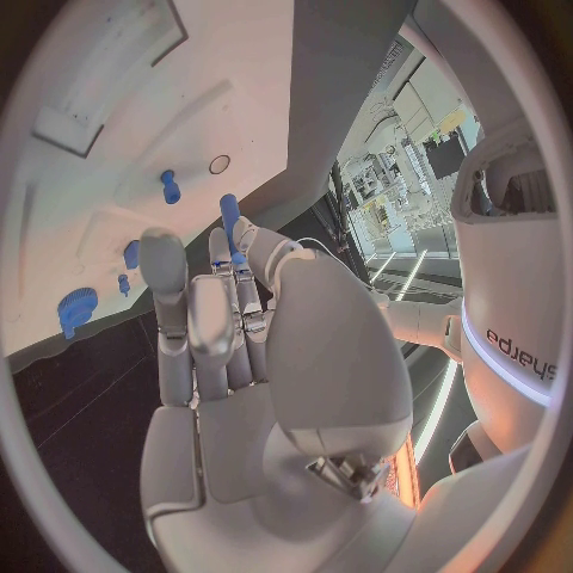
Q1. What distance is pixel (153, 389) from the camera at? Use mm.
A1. Depth: 643 mm.

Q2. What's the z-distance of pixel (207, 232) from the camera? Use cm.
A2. Looks like 26 cm.

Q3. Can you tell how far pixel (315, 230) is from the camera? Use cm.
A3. Depth: 68 cm.

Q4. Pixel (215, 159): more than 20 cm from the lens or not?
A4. nope

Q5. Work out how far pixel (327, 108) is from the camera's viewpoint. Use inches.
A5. Around 6 in.

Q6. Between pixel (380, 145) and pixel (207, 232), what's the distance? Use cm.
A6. Roughly 321 cm.

